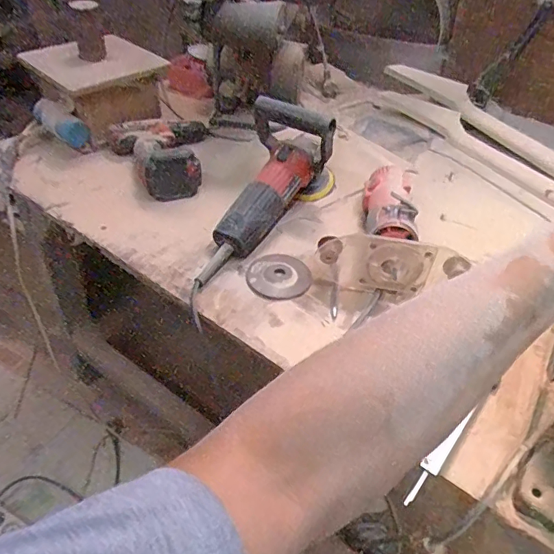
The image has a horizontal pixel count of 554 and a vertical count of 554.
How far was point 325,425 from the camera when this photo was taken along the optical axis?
0.749ft

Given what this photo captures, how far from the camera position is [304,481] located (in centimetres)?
22.2

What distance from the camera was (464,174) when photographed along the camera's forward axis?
0.857m

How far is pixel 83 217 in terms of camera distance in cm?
75.6

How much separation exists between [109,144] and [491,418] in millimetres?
729

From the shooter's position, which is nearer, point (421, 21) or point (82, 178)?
point (82, 178)

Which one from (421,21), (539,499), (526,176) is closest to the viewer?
(539,499)

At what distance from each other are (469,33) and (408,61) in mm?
138

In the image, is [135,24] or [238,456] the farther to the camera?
[135,24]

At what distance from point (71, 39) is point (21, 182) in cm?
25.6

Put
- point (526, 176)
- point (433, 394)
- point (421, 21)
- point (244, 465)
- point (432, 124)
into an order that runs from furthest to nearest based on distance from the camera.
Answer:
point (421, 21), point (432, 124), point (526, 176), point (433, 394), point (244, 465)

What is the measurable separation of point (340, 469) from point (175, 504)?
0.257ft

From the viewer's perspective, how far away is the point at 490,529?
793mm

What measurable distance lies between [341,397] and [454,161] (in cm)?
77.2

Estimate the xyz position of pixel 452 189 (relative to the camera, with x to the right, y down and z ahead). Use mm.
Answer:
(304, -152, 824)

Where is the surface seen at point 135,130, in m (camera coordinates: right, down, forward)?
(-0.246, -0.257, 0.830)

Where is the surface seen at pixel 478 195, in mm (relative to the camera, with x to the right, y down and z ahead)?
(347, -140, 818)

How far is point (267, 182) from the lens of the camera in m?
0.698

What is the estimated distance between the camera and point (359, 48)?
108.7 centimetres

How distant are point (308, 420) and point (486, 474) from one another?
1.087 feet

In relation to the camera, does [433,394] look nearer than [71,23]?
Yes

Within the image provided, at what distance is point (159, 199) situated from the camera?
0.753m

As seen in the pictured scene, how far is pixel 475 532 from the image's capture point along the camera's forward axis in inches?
31.35
